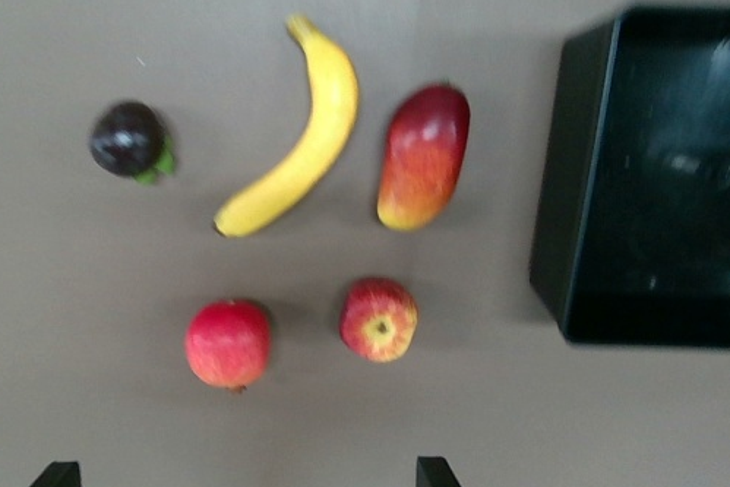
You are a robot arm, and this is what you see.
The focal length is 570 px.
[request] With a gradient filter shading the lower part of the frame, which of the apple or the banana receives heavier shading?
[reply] the apple
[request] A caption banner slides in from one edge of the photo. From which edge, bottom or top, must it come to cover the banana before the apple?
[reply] top
